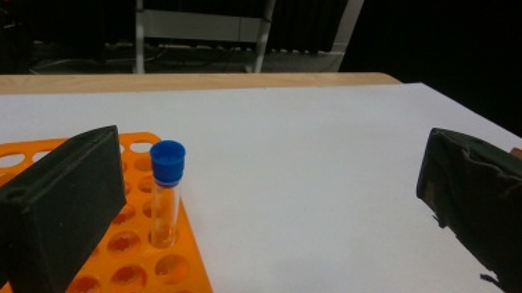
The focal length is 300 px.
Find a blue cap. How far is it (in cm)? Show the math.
Location: (167, 152)
Edges: (167, 140), (167, 186)
Size in the image = 186 − 140 = 46 px
Real size ≈ 2.2 cm
Distance = focal length × real size ÷ size in the image = 300 × 2.2 ÷ 46 = 14.3 cm
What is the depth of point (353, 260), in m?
0.250
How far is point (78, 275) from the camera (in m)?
0.156
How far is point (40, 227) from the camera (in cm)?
5.7
